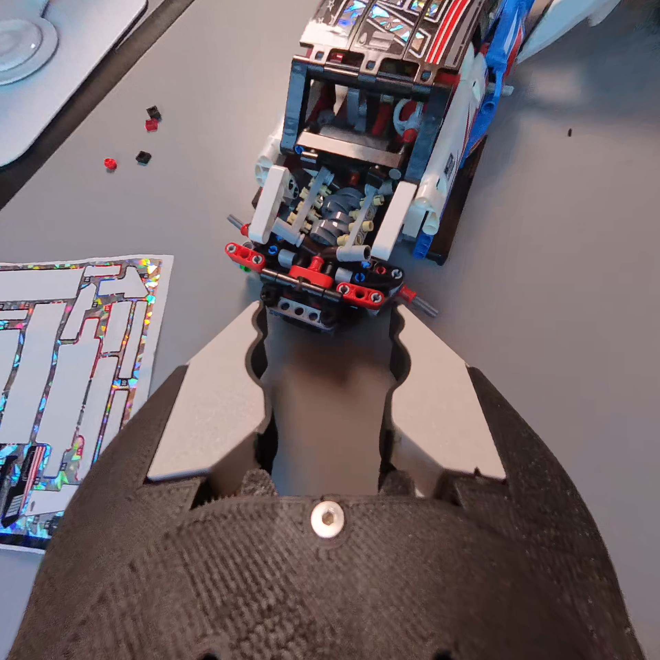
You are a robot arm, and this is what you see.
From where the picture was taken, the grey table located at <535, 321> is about 15.1 cm away.
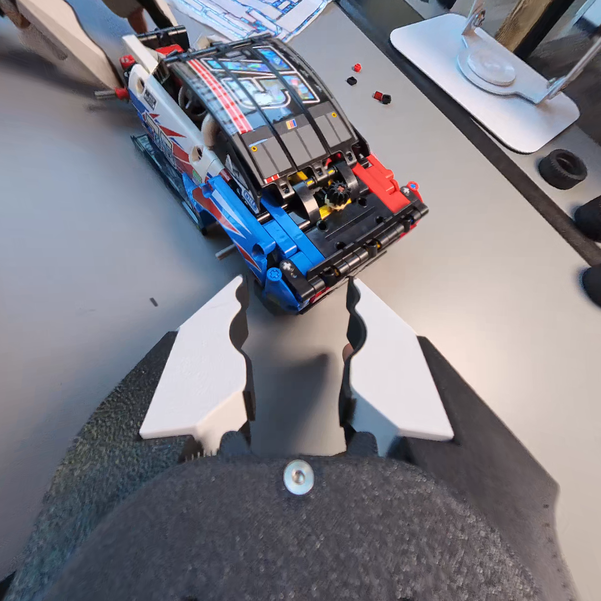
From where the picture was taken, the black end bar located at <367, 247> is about 13.9 cm away.
